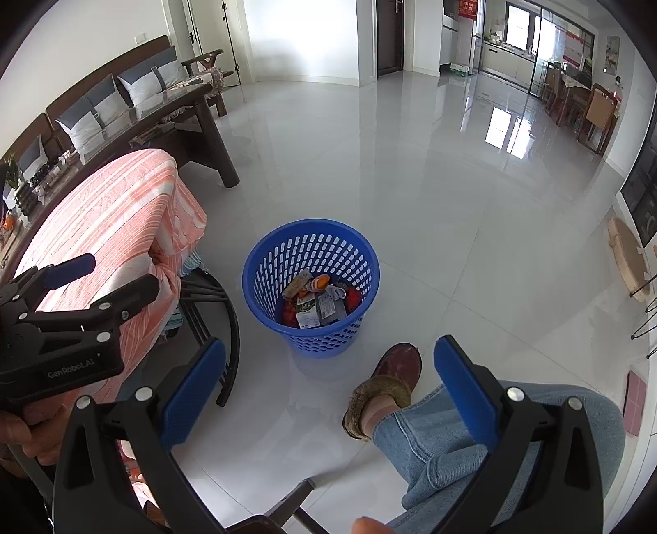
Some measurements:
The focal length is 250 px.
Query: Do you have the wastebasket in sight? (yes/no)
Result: yes
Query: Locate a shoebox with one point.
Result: shoebox not found
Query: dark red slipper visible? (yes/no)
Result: yes
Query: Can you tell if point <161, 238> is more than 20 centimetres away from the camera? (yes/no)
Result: yes
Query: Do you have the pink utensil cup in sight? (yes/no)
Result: no
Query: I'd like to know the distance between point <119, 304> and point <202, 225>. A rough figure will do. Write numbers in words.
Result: fifty-three centimetres
